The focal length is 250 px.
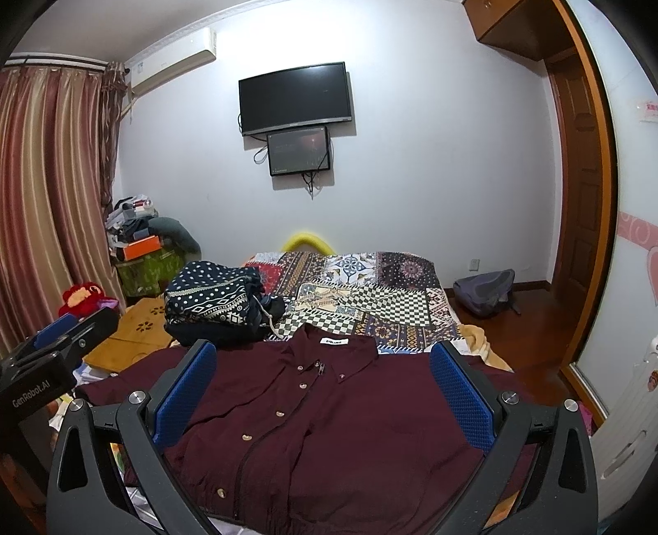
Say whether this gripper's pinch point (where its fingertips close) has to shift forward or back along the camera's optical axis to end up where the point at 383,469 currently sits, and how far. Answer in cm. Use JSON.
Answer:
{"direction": "forward", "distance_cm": 8.7}

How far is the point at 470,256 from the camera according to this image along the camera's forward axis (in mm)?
1642

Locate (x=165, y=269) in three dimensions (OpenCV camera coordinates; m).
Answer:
(-1.120, -0.023, 1.585)

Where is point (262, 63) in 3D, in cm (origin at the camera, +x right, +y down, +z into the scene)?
(-40.3, -145.5, 128.6)

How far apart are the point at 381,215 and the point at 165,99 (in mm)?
1973

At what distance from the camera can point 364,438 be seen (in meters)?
0.273

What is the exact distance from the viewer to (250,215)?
1.723 meters

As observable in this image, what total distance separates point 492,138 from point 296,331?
1812 millimetres

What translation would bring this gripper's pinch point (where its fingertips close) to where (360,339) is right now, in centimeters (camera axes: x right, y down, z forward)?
(8.8, 11.3, 42.2)

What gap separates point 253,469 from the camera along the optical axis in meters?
0.209

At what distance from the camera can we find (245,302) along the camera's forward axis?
53.5cm

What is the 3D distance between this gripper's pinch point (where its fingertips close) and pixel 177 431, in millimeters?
84

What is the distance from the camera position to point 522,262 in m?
1.588

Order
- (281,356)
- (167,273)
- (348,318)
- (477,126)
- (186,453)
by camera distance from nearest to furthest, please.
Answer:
(186,453)
(281,356)
(348,318)
(477,126)
(167,273)

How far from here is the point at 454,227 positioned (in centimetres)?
158.5

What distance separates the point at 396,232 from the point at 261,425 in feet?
5.088

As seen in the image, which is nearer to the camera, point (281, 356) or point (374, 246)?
point (281, 356)

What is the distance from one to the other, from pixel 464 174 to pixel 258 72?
1.592 m

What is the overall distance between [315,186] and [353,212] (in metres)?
0.304

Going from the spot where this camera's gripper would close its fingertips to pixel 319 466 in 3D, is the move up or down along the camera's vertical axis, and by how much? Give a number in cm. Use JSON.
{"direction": "down", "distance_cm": 18.2}

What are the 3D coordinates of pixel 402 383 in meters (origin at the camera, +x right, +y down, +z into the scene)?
(0.142, 0.192, 0.395)

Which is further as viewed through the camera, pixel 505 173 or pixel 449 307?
pixel 505 173

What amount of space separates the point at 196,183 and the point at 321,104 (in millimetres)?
1060

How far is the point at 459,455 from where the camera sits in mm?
220

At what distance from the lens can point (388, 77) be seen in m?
1.249

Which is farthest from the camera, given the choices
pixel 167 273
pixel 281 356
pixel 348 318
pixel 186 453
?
pixel 167 273

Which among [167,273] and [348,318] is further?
[167,273]
